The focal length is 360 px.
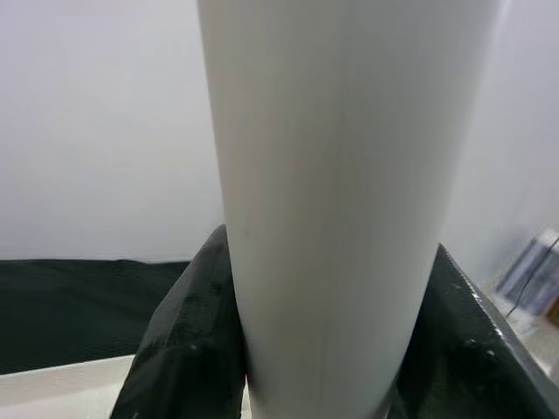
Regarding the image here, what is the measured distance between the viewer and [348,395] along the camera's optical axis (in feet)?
0.200

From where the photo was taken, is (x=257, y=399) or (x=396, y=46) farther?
(x=257, y=399)

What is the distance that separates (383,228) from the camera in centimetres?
6.0

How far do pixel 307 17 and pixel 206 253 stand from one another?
4.6cm

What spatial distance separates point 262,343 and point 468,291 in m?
0.037

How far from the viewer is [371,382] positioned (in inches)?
2.40

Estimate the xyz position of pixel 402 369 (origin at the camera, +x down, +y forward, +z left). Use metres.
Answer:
(0.030, 0.065, -0.022)

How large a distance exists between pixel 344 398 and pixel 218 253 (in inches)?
1.37

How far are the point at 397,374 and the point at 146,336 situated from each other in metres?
0.045

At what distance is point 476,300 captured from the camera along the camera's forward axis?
0.198 feet

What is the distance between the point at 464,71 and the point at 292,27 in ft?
0.087

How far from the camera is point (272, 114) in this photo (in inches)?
2.16

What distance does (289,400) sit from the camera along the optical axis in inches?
2.52

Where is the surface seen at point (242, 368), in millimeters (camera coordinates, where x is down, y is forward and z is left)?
(30, 65, 7)

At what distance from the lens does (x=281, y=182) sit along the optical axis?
5.9cm

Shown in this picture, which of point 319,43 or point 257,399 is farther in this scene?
point 257,399

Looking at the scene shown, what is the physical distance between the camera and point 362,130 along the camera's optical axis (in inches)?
2.09

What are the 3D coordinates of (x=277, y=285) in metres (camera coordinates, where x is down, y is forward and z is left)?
(0.012, 0.057, 0.001)

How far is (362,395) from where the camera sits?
0.203 ft

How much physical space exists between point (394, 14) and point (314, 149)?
0.069 ft
